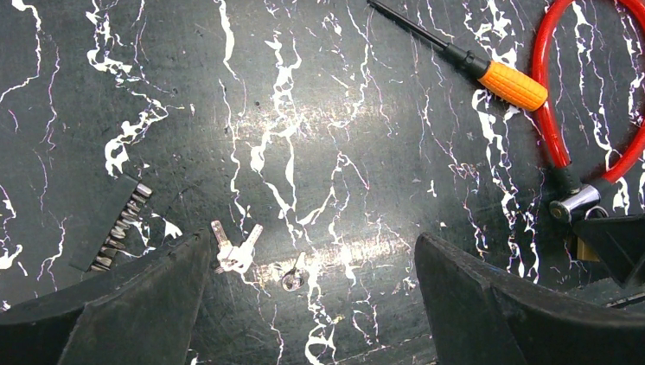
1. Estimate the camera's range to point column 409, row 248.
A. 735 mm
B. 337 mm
B
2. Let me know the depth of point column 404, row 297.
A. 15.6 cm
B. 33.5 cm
B
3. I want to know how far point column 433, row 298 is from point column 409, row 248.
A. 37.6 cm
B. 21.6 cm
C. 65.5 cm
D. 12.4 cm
B
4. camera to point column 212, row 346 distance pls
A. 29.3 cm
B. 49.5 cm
A
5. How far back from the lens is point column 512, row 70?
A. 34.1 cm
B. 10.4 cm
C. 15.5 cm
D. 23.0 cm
A
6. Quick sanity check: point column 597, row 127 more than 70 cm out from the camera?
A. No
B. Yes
A
